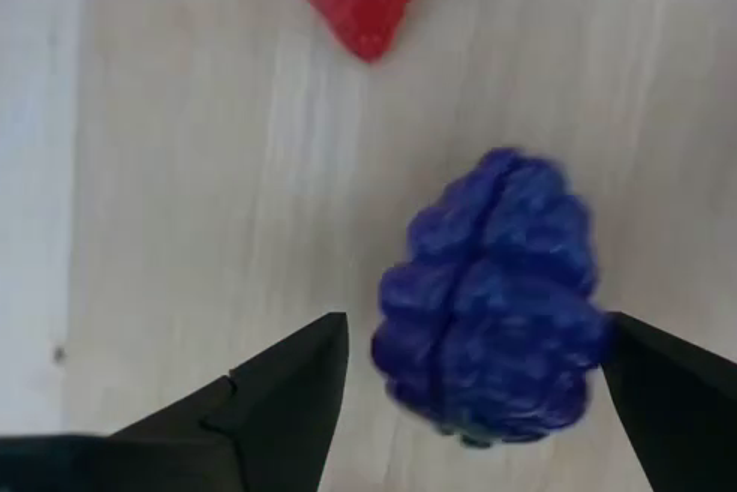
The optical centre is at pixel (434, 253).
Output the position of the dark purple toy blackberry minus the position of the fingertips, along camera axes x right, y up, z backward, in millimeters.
(1, 4, 20)
